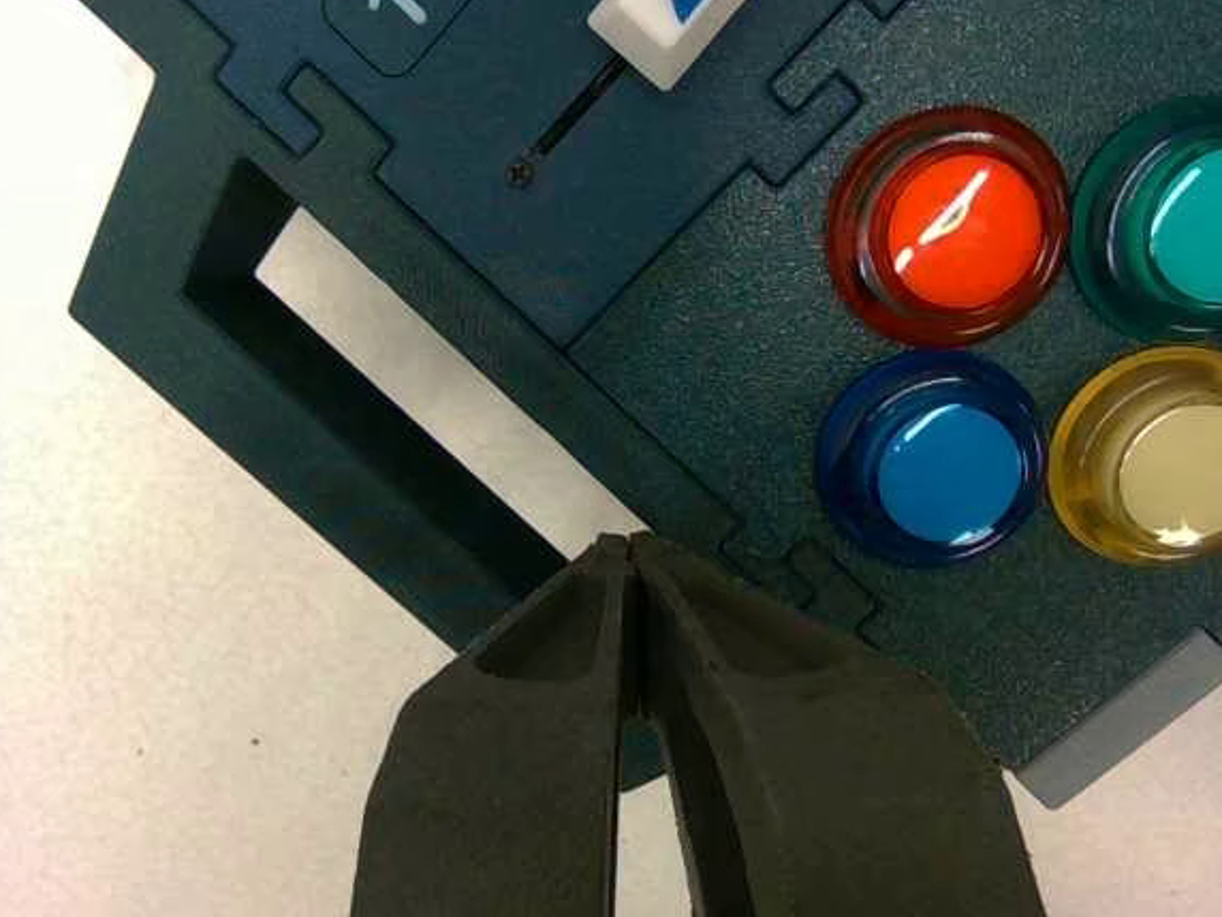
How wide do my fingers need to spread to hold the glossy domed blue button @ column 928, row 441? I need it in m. Roughly 0.032 m.
